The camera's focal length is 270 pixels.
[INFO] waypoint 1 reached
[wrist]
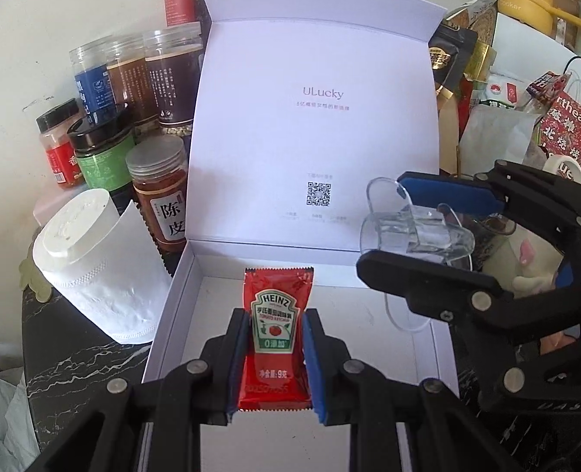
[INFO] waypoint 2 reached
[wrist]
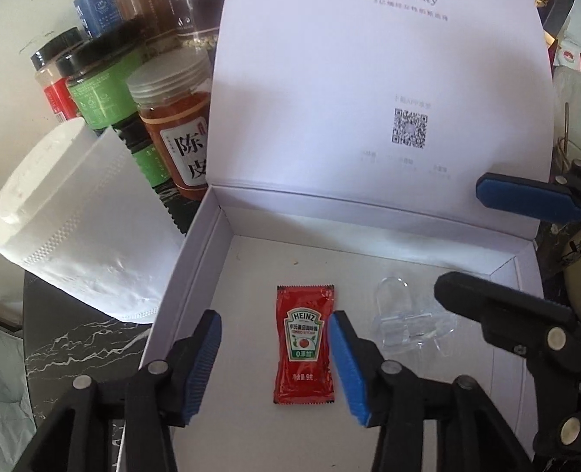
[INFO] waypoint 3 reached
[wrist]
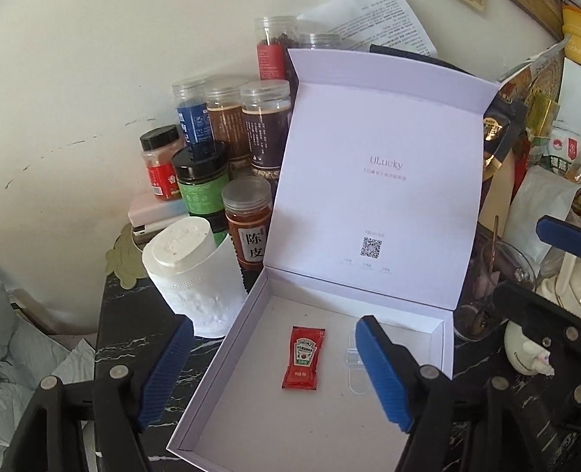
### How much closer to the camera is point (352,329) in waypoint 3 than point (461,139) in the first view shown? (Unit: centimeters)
6

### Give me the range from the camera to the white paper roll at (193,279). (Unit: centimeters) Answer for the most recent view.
22

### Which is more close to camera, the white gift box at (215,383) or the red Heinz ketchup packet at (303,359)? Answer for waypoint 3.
white gift box

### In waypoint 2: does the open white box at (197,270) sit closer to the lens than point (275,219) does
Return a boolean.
True

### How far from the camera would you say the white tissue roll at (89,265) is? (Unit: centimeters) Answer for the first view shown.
13

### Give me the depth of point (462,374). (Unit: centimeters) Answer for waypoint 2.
14

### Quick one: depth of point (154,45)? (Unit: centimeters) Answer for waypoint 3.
28

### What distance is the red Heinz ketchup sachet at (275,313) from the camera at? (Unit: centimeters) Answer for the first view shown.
12

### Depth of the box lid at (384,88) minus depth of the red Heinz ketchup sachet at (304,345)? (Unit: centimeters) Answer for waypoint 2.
-3

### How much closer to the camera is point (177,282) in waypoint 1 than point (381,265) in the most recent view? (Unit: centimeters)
6

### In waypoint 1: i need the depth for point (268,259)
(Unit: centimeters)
24

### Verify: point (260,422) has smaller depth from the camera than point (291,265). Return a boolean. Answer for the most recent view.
True

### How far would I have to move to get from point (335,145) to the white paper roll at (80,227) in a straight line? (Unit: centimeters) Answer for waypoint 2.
13

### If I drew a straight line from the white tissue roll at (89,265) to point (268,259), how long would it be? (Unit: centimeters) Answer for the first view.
15

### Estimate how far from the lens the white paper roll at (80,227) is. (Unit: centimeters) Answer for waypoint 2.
8

